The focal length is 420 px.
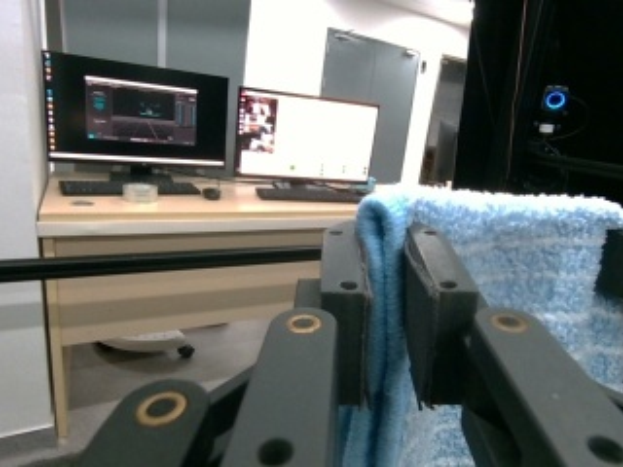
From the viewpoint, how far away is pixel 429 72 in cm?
470.5

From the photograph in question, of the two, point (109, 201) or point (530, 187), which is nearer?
point (109, 201)

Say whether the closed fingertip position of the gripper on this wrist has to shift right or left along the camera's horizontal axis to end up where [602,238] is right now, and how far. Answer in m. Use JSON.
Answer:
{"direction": "right", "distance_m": 0.089}

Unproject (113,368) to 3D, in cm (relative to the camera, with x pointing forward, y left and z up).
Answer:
(169.6, 77.6, -53.3)

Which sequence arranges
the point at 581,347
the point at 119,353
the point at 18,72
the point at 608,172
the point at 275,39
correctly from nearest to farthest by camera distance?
the point at 581,347
the point at 18,72
the point at 608,172
the point at 119,353
the point at 275,39

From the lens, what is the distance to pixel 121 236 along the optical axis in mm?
1225

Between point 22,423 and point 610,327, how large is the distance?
61.34 inches

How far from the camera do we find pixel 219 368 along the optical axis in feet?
5.790

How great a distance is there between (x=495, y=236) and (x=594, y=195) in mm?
1427

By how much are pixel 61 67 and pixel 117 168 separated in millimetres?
398

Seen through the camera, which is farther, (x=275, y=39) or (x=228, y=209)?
(x=275, y=39)

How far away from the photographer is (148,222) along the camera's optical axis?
4.042 feet

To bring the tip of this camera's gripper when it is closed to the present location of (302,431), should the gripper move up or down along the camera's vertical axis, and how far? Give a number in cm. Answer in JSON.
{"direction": "down", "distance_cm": 1.7}

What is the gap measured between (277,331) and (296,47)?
13.973 feet

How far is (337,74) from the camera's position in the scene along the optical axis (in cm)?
421.9

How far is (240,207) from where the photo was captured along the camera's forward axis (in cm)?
146.1

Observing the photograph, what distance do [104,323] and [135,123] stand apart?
0.702 meters

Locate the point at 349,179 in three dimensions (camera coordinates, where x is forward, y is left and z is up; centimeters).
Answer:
(189.2, -17.3, 24.1)

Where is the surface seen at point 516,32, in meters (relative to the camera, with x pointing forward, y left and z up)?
(1.270, -0.640, 0.628)

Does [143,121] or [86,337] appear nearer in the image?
[86,337]

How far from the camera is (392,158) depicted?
4818 mm

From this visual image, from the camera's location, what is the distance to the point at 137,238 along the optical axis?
48.99 inches

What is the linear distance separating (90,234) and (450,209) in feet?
4.107

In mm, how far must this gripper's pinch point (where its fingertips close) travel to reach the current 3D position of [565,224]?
70

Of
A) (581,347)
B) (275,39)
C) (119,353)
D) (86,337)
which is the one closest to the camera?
(581,347)

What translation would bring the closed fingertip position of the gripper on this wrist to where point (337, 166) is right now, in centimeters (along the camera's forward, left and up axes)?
(173.8, -10.1, 30.2)

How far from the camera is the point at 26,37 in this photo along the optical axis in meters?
1.061
